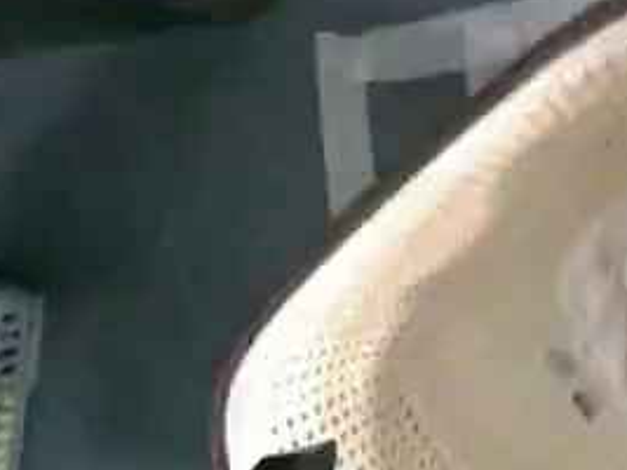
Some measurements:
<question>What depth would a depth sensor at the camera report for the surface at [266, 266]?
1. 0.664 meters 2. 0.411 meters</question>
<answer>1. 0.664 meters</answer>
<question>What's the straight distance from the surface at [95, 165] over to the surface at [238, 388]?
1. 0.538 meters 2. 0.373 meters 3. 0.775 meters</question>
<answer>2. 0.373 meters</answer>
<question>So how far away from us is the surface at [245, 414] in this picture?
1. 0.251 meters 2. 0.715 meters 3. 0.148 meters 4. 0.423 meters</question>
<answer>4. 0.423 meters</answer>
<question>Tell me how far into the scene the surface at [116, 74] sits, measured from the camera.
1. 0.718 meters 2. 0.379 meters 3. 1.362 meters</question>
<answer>1. 0.718 meters</answer>
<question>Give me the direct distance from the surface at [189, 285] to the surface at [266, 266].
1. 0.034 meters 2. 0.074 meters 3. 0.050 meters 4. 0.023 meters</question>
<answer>2. 0.074 meters</answer>
